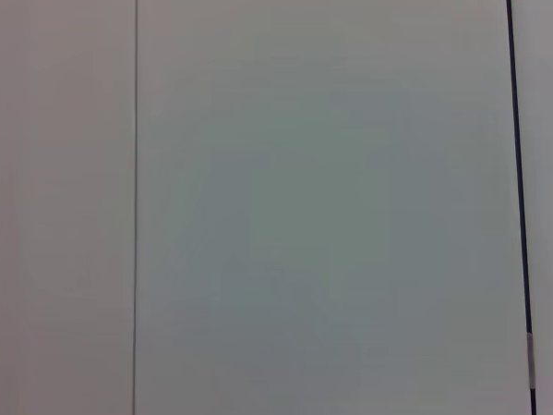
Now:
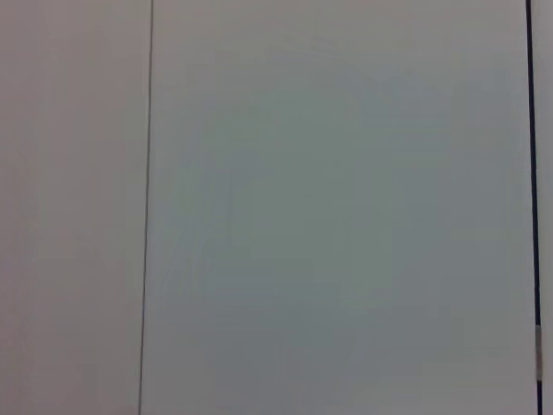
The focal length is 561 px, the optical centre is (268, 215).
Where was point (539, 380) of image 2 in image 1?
[532, 388]
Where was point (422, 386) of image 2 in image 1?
[414, 397]
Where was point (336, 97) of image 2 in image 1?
[319, 105]
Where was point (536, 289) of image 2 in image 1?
[526, 295]
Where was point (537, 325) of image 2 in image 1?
[529, 333]
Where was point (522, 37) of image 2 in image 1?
[504, 40]
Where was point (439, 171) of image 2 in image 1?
[425, 178]
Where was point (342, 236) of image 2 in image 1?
[329, 246]
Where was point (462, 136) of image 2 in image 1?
[446, 142]
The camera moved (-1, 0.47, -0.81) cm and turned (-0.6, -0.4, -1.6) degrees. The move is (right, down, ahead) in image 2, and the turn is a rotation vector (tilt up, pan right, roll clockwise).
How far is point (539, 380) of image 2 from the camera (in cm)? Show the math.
Match in image 1: (532, 388)
Lens distortion: small
With the camera's turn undone = (532, 388) rotated by (0.6, 0.4, 1.6) degrees = (531, 389)
Shift in y = 389 - 380 = 9 px, too small to triangulate
Estimated depth ~ 46.6 cm
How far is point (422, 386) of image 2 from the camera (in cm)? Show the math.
Match in image 1: (414, 397)
Lens distortion: small
With the camera's turn undone = (414, 397) rotated by (0.6, 0.4, 1.6) degrees = (413, 395)
Shift in x = 413 - 422 = -9 px, too small to triangulate
Estimated depth ~ 49.3 cm
